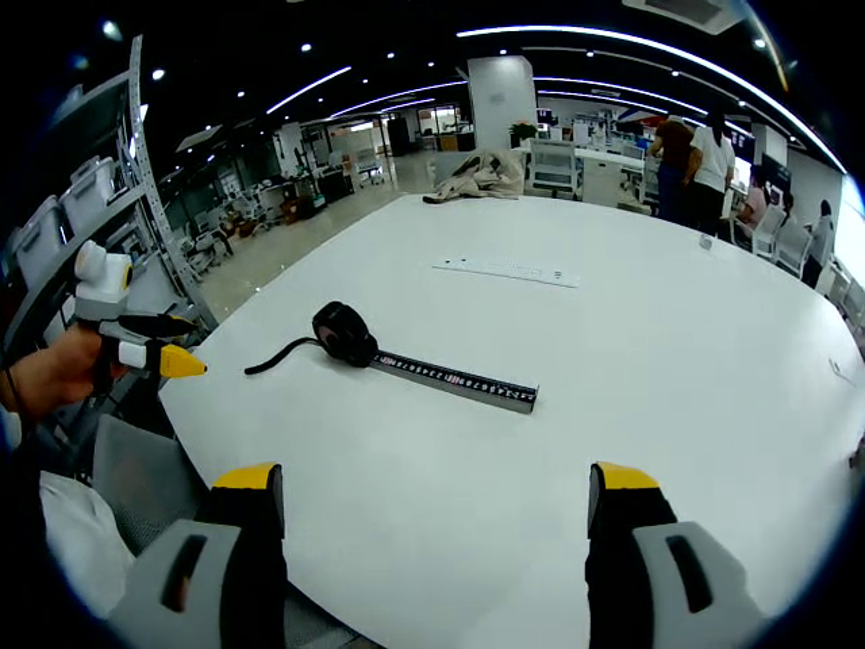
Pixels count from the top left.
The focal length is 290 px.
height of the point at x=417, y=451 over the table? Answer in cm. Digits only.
0.0

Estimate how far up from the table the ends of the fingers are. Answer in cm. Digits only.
15.5

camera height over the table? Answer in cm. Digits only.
28.3

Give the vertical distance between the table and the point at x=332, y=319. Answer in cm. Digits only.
8.0

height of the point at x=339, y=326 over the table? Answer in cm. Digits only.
7.1

